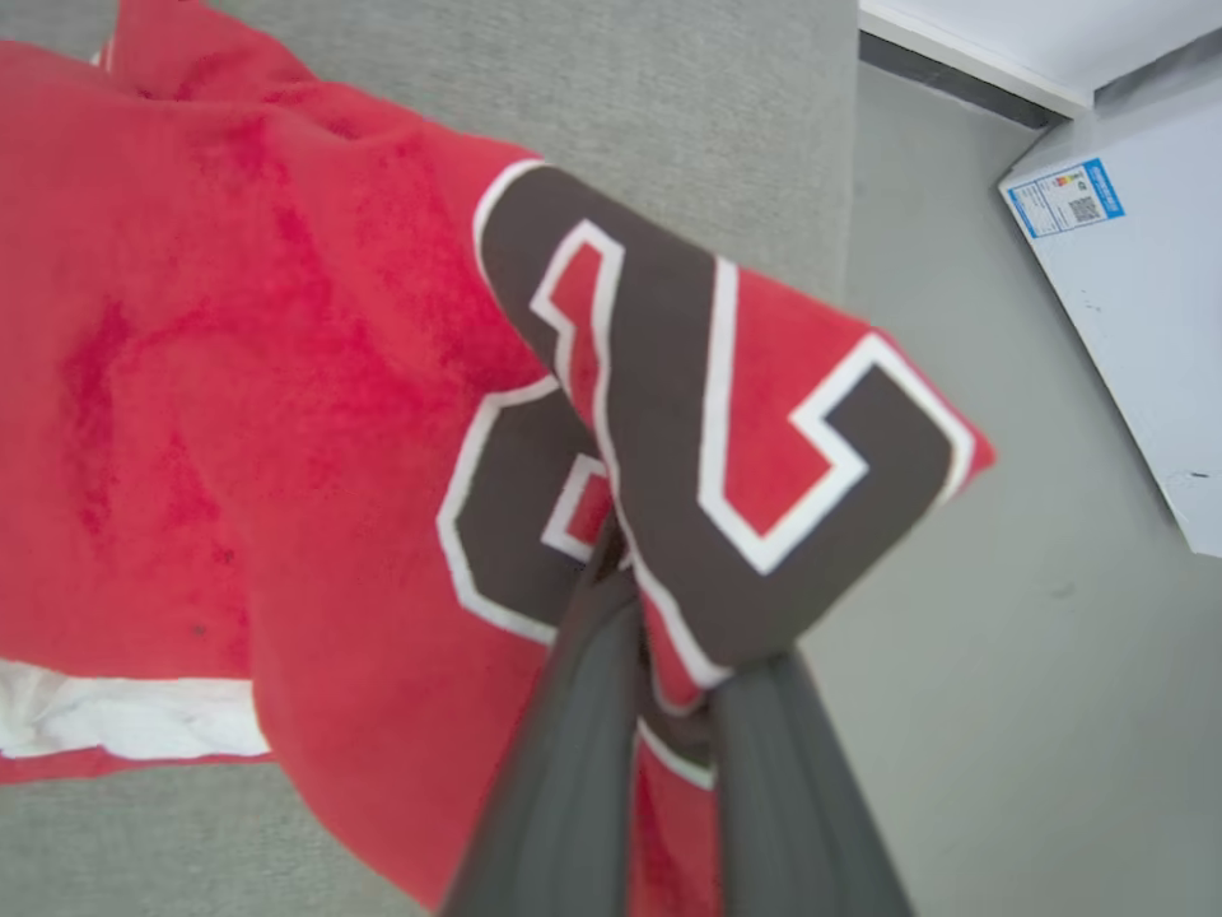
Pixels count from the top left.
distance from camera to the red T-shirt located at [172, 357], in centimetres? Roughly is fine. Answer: 13 cm.
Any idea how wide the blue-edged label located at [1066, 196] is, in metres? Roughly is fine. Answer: 0.07 m.
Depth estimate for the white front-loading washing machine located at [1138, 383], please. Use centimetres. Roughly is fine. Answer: 80 cm.
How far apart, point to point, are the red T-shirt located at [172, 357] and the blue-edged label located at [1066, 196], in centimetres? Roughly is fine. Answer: 86 cm.
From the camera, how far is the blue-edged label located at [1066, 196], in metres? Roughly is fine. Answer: 0.71 m.
